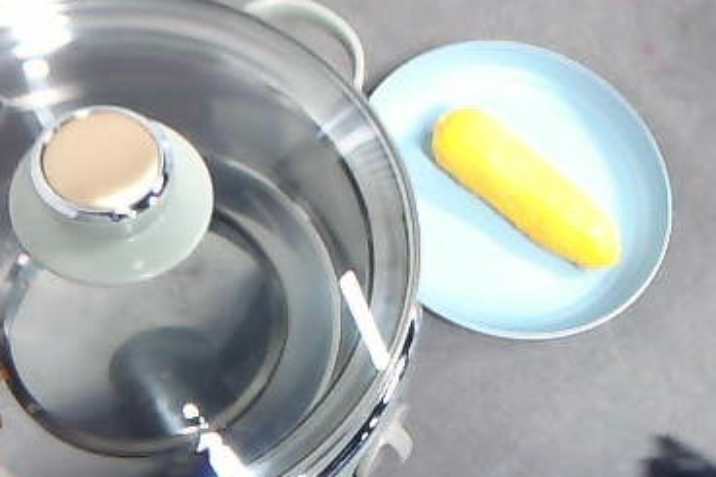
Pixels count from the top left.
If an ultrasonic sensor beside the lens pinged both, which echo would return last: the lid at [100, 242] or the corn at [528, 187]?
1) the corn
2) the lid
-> 1
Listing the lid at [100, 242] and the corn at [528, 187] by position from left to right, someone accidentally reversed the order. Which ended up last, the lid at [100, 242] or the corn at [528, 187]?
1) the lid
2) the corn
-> 1
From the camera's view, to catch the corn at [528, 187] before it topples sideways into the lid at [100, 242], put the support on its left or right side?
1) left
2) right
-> 1
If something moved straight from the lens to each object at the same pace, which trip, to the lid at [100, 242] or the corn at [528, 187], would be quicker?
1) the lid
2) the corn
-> 1
